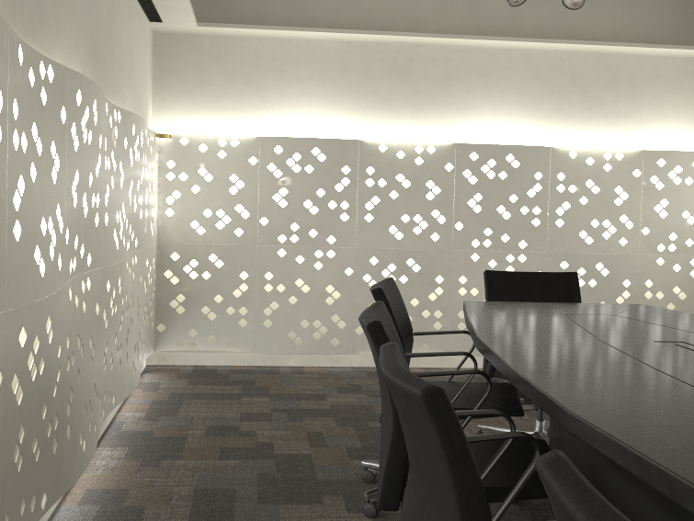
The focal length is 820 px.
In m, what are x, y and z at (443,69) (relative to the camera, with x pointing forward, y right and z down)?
(5.06, 0.60, -1.19)

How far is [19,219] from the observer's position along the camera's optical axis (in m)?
1.93

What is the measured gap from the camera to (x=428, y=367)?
17.1ft

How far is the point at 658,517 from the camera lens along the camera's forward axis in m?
1.79

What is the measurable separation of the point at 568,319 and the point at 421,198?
228cm

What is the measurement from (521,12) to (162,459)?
138 inches

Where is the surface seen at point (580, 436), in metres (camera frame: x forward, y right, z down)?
(1.48, 0.42, 0.31)

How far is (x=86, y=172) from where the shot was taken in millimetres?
2710

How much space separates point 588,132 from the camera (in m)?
5.21

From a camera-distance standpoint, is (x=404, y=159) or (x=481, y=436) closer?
(x=481, y=436)

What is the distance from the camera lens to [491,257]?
16.6 ft

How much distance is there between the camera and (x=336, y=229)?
493cm

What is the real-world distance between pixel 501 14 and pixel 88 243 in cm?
327

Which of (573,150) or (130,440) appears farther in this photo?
(573,150)

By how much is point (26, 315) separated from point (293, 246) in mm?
2984

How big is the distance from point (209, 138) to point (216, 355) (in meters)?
1.33

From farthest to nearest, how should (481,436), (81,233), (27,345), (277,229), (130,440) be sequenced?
1. (277,229)
2. (130,440)
3. (81,233)
4. (27,345)
5. (481,436)

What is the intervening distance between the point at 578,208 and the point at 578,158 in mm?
308

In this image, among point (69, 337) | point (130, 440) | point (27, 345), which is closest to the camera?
point (27, 345)

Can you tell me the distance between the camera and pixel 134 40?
411cm

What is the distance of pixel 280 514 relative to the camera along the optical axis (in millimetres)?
2700

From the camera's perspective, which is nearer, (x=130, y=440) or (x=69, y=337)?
(x=69, y=337)

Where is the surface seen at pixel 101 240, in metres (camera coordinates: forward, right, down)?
(3.02, -0.92, -0.08)
